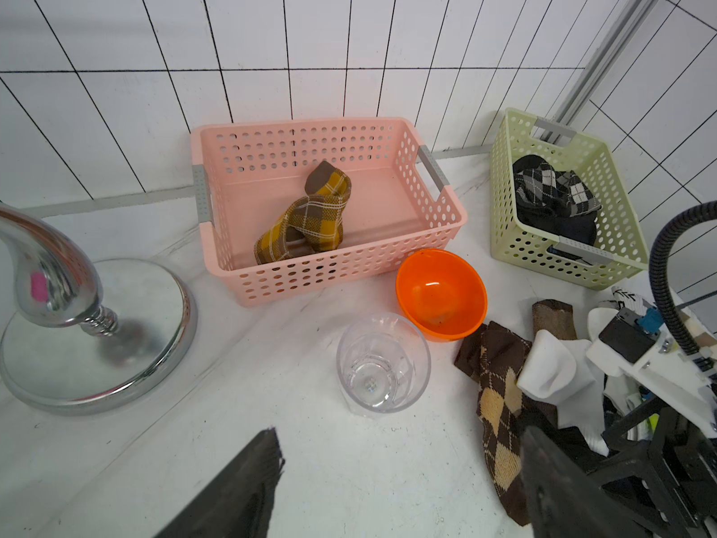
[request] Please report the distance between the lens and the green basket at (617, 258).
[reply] 404 millimetres
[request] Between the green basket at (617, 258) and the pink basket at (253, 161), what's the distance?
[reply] 511 millimetres
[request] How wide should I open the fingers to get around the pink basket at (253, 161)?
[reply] 293 millimetres
